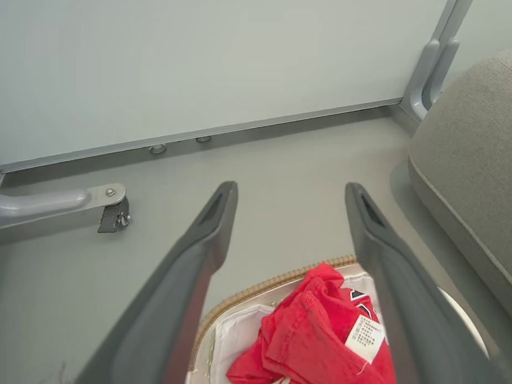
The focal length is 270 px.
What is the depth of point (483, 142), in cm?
37.9
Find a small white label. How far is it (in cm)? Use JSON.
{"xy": [365, 338], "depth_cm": 22.3}
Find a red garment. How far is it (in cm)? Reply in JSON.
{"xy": [299, 351], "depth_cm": 25.4}
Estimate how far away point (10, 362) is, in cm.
35.2
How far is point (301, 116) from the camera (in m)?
0.664
